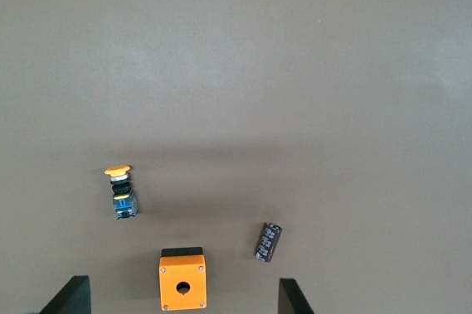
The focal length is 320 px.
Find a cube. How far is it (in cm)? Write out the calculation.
Location: (182, 280)
Endpoints: (181, 252), (184, 310)
Apparent span = √((184 − 181)² + (310 − 252)²) = 58 px
True span ≈ 9.0 cm
Distance from the camera = focal length × true span ÷ apparent span = 320 × 9.0 ÷ 58 = 49.7 cm
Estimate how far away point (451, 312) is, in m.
0.63
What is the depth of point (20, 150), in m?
0.50
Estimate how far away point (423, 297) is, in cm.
61.6
